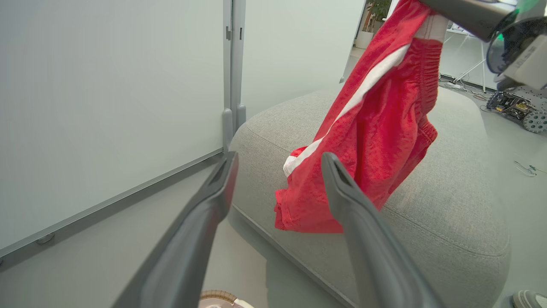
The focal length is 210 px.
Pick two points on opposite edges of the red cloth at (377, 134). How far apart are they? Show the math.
Physical size ≈ 12.5 cm
Opposite edges: (332, 103), (417, 163)
Size in the image = √((417 − 332)² + (163 − 103)²) = 104 px
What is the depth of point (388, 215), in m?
0.313
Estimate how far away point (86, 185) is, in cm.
49.4
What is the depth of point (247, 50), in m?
0.717
